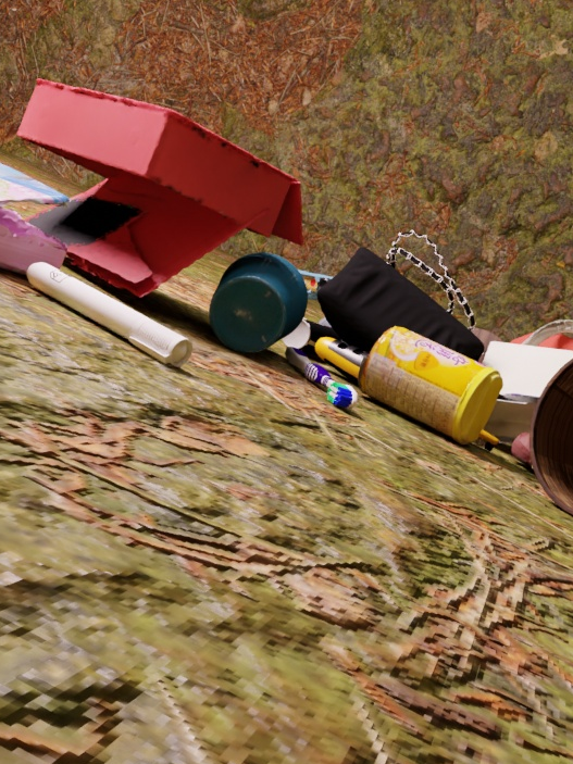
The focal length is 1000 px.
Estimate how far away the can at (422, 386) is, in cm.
82.8
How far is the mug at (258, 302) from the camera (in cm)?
80.3
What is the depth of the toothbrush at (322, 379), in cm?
77.6
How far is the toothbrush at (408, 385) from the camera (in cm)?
88.4
